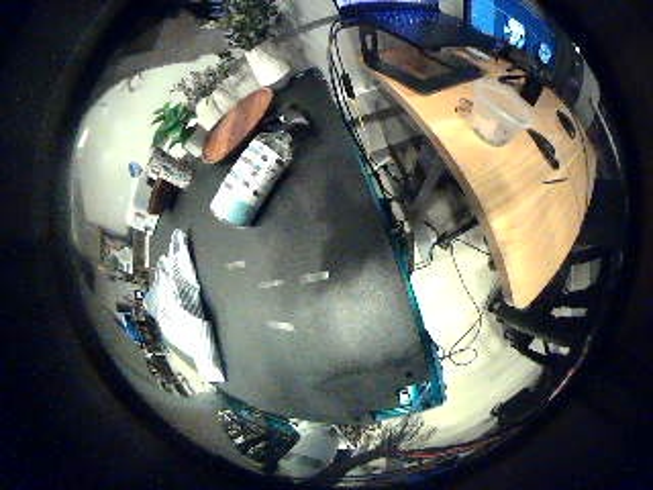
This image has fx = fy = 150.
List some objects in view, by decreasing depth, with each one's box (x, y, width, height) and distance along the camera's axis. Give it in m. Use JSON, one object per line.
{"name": "brown wooden oval board", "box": [202, 88, 71, 75], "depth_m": 0.304}
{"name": "white plastic bottle", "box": [210, 110, 100, 117], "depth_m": 0.187}

